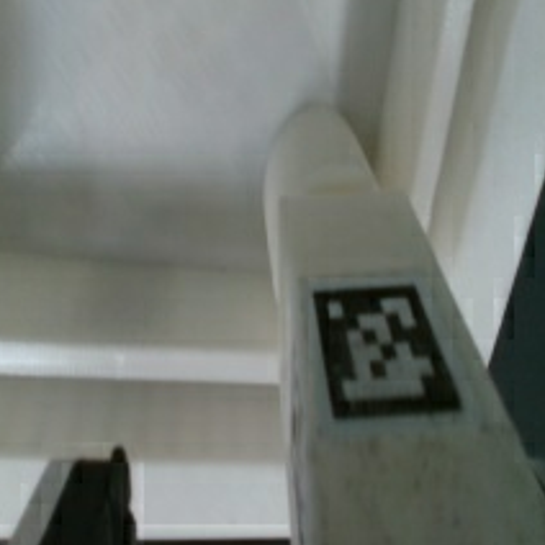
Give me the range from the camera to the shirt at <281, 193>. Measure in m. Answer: Not in view.
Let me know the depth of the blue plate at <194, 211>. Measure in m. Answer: Not visible.
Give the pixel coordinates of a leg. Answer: <366, 350>
